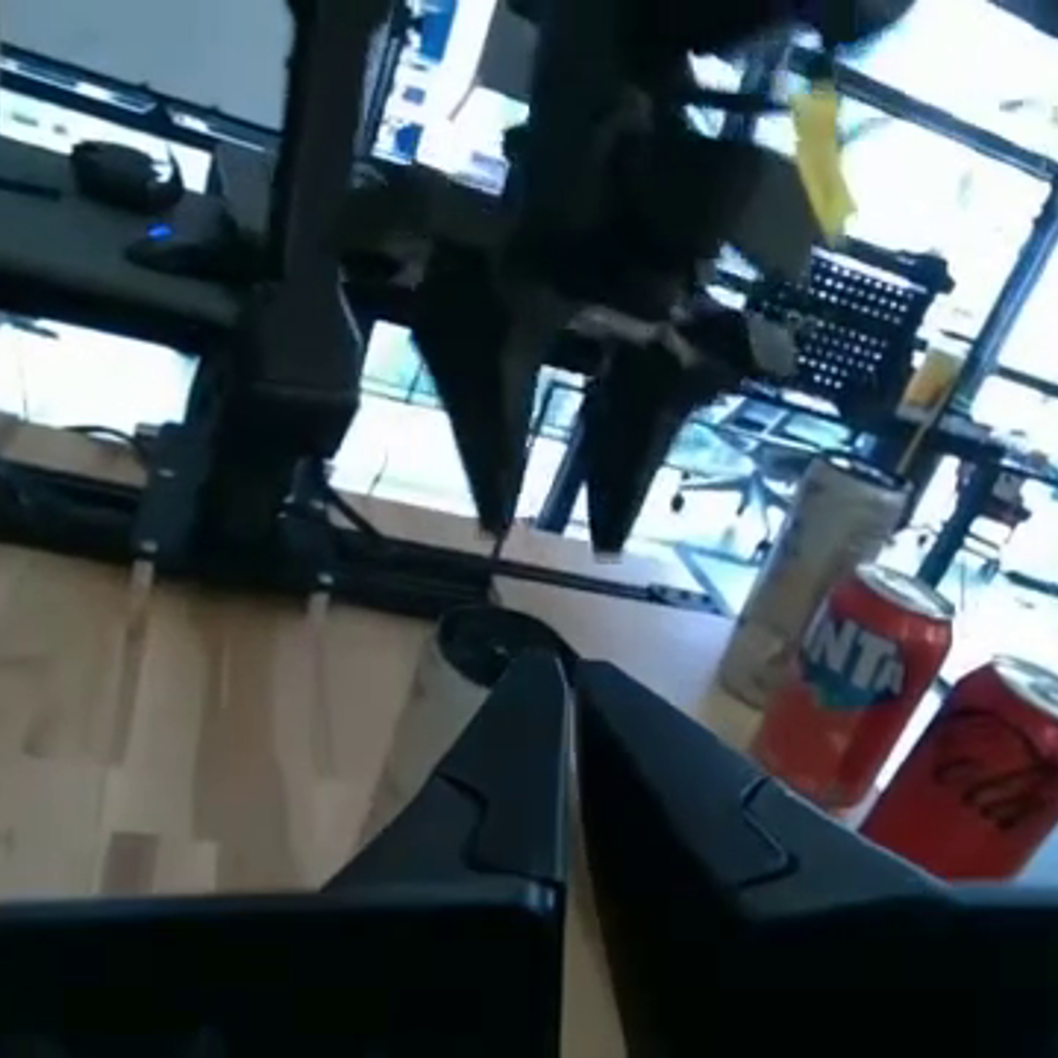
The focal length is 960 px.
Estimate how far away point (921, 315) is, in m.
2.352
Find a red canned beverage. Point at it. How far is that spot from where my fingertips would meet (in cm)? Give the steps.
Where the fingertips would meet: at (592, 694), depth ≈ 10.9 cm
Red canned beverage: at (877, 642), depth ≈ 46.2 cm
Ahead = object depth − fingertip depth = 46.2 − 10.9 = 35.3 cm
Right of the fingertips ≈ 17.3 cm
Down from the fingertips ≈ 3.5 cm
Total distance = √(ahead² + right² + down²) = √(35.3² + 17.3² + 3.5²) = 39.5 cm
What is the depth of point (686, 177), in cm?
29.0
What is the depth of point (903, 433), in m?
2.502
